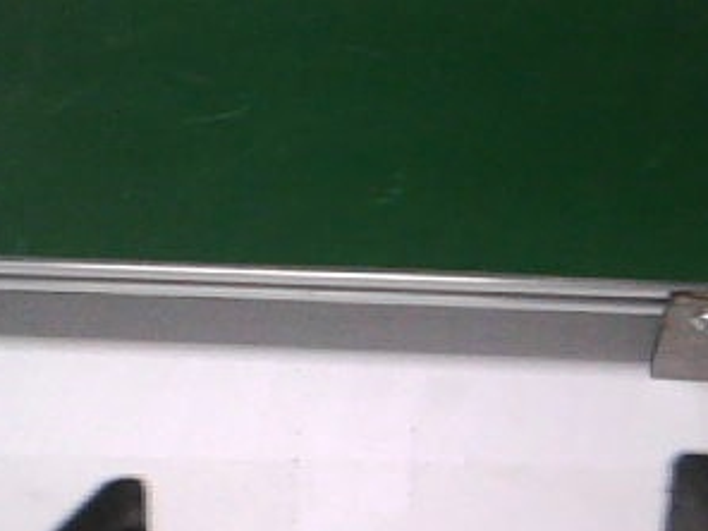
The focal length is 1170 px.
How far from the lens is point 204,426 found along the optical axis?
1.078ft

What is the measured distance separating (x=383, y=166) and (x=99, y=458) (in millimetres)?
124

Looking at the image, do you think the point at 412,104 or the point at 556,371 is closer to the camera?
the point at 412,104

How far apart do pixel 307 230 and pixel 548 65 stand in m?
0.068

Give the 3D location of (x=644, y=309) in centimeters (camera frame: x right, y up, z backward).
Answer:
(6.5, -1.0, -26.1)

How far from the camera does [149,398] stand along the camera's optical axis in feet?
1.093

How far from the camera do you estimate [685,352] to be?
28.7cm

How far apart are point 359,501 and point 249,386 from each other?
0.146 feet

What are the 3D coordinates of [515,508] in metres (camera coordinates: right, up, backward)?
(0.043, -0.064, -0.311)

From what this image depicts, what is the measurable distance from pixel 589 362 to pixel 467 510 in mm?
52

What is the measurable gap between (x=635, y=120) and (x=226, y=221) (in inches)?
3.77

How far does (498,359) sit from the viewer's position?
32.3cm

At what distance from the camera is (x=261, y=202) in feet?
0.888

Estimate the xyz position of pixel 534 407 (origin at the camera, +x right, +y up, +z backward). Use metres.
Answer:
(0.049, -0.038, -0.318)

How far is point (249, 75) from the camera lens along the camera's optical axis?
0.281m

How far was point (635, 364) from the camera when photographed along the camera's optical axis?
1.040ft

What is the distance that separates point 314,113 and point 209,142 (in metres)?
0.026

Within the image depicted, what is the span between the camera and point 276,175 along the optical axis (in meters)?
0.272

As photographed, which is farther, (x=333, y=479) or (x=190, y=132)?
(x=333, y=479)

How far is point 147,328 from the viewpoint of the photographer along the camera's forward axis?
34.0cm

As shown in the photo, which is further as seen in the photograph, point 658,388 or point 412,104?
point 658,388
